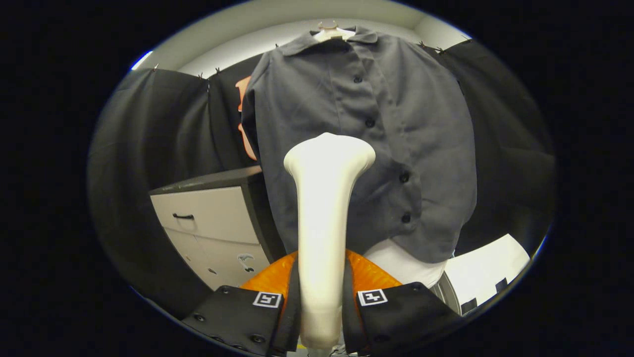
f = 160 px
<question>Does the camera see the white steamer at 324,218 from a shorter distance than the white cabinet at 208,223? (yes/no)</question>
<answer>yes</answer>
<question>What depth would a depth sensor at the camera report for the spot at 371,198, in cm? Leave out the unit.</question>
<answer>24.5</answer>
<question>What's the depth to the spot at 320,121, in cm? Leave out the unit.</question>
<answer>25.0</answer>
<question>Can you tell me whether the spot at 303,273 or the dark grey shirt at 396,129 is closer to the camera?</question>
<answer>spot at 303,273</answer>
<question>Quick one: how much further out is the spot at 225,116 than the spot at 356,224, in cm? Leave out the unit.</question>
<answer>70.4</answer>
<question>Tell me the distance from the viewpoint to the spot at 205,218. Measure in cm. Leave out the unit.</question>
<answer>32.2</answer>
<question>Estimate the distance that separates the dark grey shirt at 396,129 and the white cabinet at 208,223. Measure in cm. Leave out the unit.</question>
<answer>48.3</answer>
